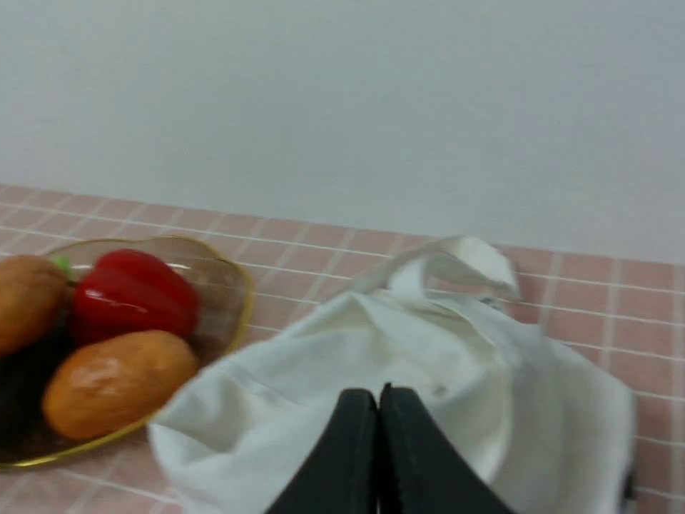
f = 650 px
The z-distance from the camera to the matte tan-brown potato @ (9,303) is 15.4 inches.
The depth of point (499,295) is 18.9 inches.
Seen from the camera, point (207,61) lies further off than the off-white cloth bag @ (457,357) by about 7.3 inches.
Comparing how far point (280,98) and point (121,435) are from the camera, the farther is point (280,98).
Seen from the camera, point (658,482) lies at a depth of 14.0 inches.
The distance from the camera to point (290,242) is 22.5 inches.
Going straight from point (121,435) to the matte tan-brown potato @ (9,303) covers 4.5 inches.
